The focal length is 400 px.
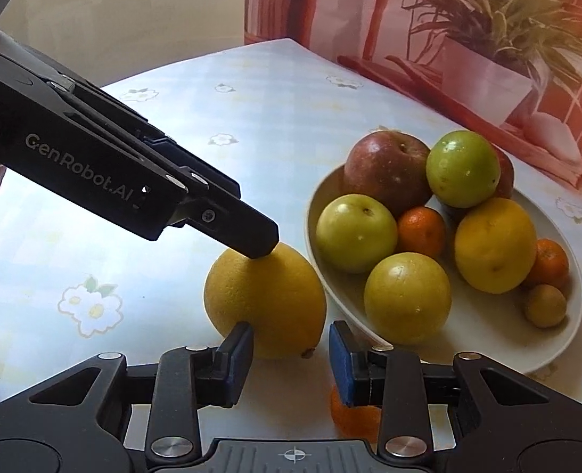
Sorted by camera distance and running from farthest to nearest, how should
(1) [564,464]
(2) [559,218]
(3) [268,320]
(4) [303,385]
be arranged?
(2) [559,218] → (4) [303,385] → (3) [268,320] → (1) [564,464]

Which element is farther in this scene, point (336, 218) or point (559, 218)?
point (559, 218)

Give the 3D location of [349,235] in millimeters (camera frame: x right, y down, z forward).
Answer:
(32, 0, 220)

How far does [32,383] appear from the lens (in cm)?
17.3

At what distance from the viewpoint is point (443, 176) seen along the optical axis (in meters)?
0.217

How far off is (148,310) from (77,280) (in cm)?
5.5

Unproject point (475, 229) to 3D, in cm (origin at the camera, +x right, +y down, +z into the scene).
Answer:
(10.8, -0.4, 21.6)

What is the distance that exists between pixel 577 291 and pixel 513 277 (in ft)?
0.209

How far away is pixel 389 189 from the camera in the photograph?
0.798 ft

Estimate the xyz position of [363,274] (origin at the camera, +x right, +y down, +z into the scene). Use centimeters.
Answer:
(4.4, 2.3, 23.9)

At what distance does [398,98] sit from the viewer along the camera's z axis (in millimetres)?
455

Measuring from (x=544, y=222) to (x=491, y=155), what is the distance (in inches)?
3.94

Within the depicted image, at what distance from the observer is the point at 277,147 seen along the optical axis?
349 millimetres

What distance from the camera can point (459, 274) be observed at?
0.823 ft

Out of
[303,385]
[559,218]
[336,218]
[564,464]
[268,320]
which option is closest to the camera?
[564,464]

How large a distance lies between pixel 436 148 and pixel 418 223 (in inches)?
1.83

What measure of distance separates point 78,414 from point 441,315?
17.3 cm

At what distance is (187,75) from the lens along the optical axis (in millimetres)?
456

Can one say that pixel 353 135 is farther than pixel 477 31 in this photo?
No

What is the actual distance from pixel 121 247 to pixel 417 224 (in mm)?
190

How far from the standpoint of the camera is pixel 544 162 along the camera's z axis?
0.447 m

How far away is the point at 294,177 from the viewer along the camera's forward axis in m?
0.320

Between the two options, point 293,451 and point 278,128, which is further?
point 278,128
